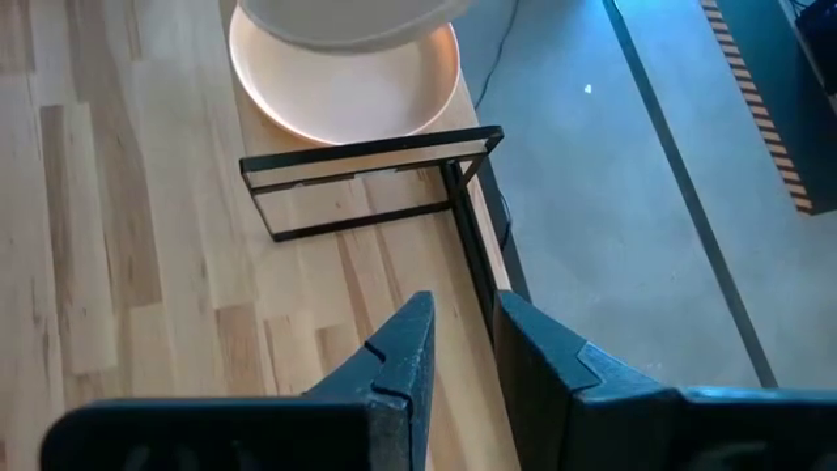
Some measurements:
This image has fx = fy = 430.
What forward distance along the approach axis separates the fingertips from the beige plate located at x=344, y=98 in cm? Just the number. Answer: 28
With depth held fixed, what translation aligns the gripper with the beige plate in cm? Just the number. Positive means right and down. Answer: -8, -4
